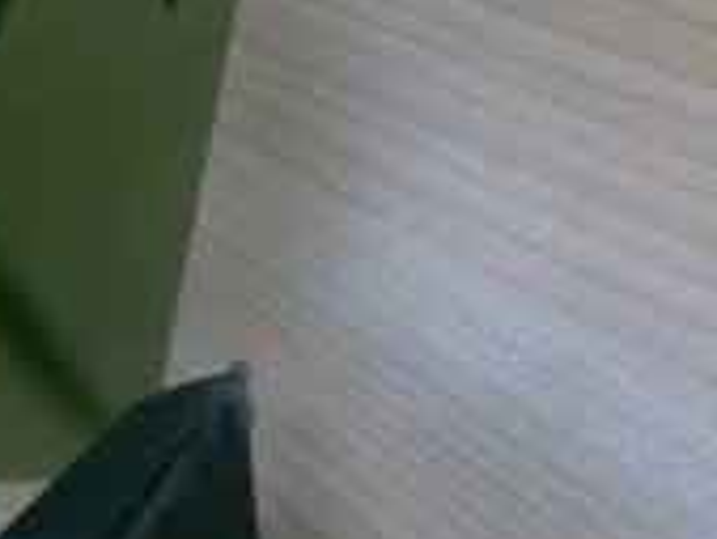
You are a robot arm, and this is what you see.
[request] Quick one: depth of the spot at pixel 375,485? (Unit: millimetres) Answer in JSON.
[reply] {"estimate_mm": 124}
[request] camera to the spot at pixel 362,422 longer than camera to the spot at pixel 341,188? Answer in JSON.
[reply] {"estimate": false}
[request] Is the spot at pixel 430,426 located more distant from the camera compared to the spot at pixel 277,159? Answer in JSON.
[reply] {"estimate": false}
[request] How far into the scene is the spot at pixel 481,307, counting from the camera? (Unit: millimetres) Answer in JSON.
[reply] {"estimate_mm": 137}
[request] Can you tell how far the spot at pixel 608,498 is from the camera? (Unit: millimetres) Answer in JSON.
[reply] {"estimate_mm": 118}
